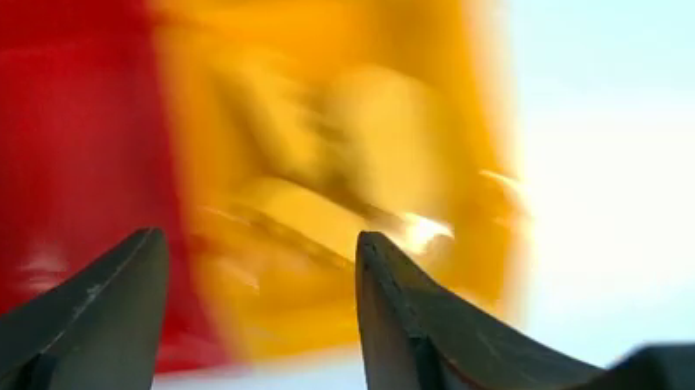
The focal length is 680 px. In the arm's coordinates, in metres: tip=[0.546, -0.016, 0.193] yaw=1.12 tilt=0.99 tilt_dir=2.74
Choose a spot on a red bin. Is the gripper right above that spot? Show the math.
Red bin: pixel (33, 147)
Going straight down, the gripper lands at: (295, 242)
Error right in the image ~ -0.132 m
Error up in the image ~ 0.047 m
Image right, in the arm's axes = (cos(yaw), sin(yaw)) = (cos(1.12), sin(1.12)) = (0.436, 0.900)
Image up, in the arm's axes = (-sin(yaw), cos(yaw)) = (-0.900, 0.436)
Move = error right * image right + error up * image up = -0.132 * (0.436, 0.900) + 0.047 * (-0.900, 0.436) = (-0.100, -0.098) m
Target = tip + move = (0.546, -0.016) + (-0.100, -0.098) = (0.446, -0.114) m
Length of the move = sqrt((-0.100)**2 + (-0.098)**2) = 0.140 m
Lined up (within 0.02 m)? 0.140 >= 0.02, so no
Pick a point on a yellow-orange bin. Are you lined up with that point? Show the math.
Yellow-orange bin: pixel (333, 60)
Going straight down, the gripper lands at: (295, 242)
Error right in the image ~ 0.017 m
Error up in the image ~ 0.088 m
Image right, in the arm's axes = (cos(yaw), sin(yaw)) = (cos(1.12), sin(1.12)) = (0.436, 0.900)
Image up, in the arm's axes = (-sin(yaw), cos(yaw)) = (-0.900, 0.436)
Move = error right * image right + error up * image up = 0.017 * (0.436, 0.900) + 0.088 * (-0.900, 0.436) = (-0.072, 0.054) m
Target = tip + move = (0.546, -0.016) + (-0.072, 0.054) = (0.474, 0.038) m
Length of the move = sqrt((-0.072)**2 + 0.054**2) = 0.090 m
Lined up (within 0.02 m)? 0.090 >= 0.02, so no
